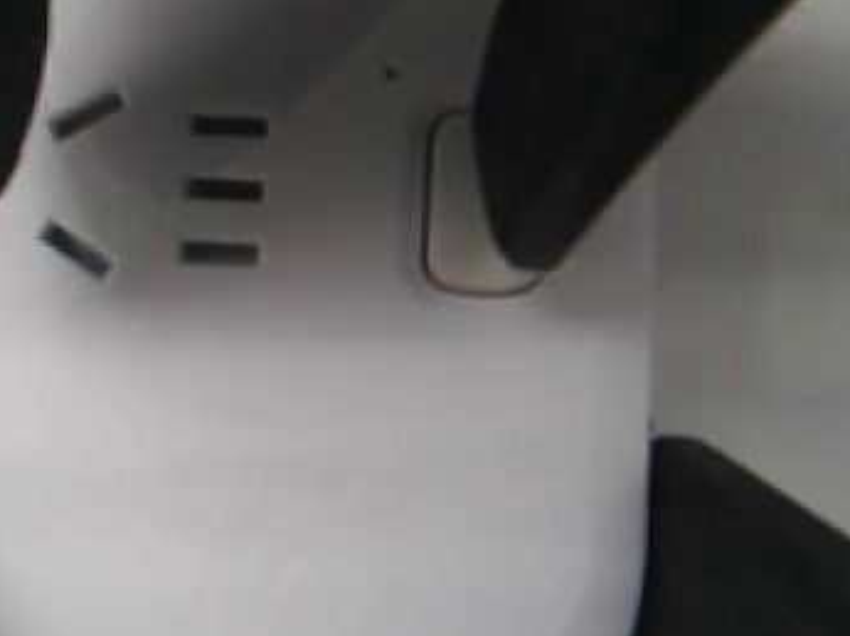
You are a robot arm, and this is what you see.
<question>Which is nearer the right edge of the frame, the power strip or the switch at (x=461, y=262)? Format: JSON</question>
<answer>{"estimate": "the switch"}</answer>
<question>Scanning the photo from top to bottom, do you reach the power strip after the switch? Format: JSON</question>
<answer>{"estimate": "yes"}</answer>
<question>A card covers exactly one half of the image, right or left. Which half must it be if the power strip is showing? Format: JSON</question>
<answer>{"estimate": "right"}</answer>
<question>Looking from the bottom of the picture upward, is the switch seen later than the power strip? Format: JSON</question>
<answer>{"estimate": "yes"}</answer>
